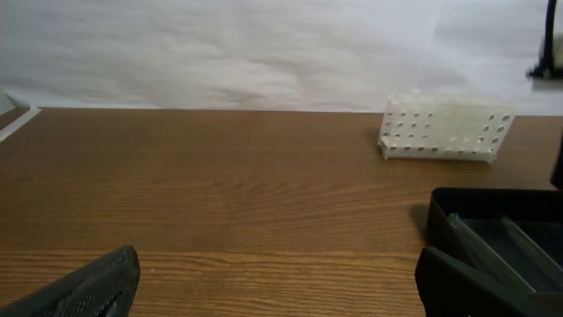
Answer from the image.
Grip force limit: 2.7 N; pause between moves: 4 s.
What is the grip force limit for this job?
2.7 N
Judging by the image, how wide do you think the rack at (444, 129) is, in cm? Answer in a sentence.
The real-world width of the rack at (444, 129) is close to 10.2 cm.
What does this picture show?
A brown wooden table in front of a white backdrop, with a white holder full of holes and a black container on the right, and dark gripper fingers at the lower edges.
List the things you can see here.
A wooden tabletop, a white backdrop, a white holder with holes, a black container, and two dark gripper fingers.
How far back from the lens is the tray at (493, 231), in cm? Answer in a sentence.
The camera's distance to the tray at (493, 231) comes out to 32.8 cm.
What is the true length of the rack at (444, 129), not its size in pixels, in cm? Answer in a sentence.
The estimated length of the rack at (444, 129) is 19.0 cm.
